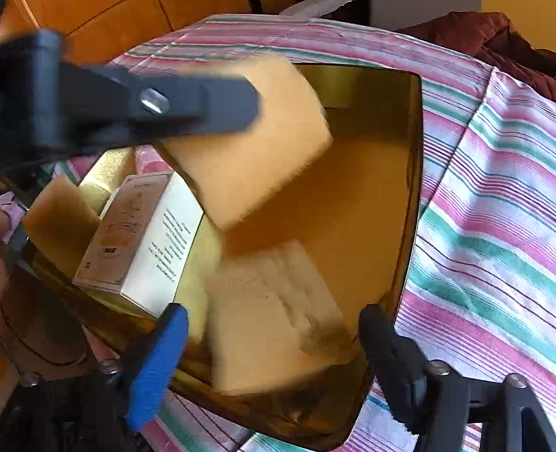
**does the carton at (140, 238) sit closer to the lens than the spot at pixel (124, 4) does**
yep

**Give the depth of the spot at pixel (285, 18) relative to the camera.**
0.510 m

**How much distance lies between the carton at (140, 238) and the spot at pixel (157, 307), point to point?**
0.047 m

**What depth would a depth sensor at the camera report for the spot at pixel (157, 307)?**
0.175 m

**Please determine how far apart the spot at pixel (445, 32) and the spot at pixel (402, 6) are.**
0.466 m

